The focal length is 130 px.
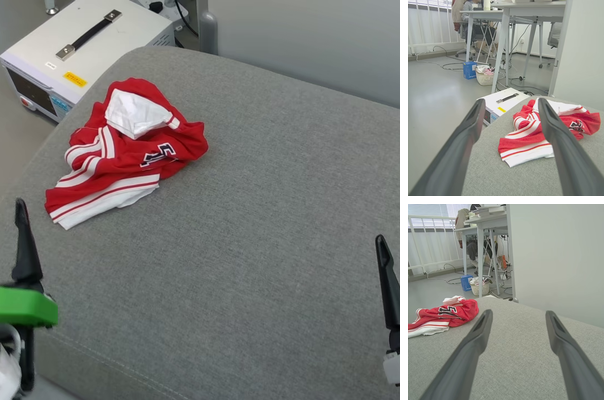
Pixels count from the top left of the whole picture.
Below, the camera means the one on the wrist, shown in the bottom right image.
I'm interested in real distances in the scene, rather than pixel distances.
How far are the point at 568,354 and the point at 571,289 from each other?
57.7cm

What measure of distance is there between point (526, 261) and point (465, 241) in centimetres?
137.6

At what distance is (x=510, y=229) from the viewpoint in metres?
0.71

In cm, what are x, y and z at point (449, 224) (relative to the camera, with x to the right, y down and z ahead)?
(-117.8, -162.7, 283.3)

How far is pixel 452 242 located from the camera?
9.741ft

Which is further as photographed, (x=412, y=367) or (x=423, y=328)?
(x=423, y=328)

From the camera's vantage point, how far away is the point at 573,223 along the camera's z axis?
0.48 meters

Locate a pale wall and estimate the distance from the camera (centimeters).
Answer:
(599,258), 46.0 centimeters

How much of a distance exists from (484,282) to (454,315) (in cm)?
132.7

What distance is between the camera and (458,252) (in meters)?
3.11

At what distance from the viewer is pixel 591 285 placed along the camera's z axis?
51.1 cm

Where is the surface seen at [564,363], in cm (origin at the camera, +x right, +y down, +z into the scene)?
(3.1, 3.3, 6.9)

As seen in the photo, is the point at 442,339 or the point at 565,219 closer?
the point at 442,339

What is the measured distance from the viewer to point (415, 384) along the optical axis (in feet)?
0.84

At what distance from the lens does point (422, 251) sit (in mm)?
2662

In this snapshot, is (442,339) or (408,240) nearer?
(442,339)

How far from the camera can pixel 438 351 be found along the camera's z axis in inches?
12.74

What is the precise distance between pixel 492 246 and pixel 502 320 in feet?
4.13

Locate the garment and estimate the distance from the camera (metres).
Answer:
(441, 318), 0.393 metres
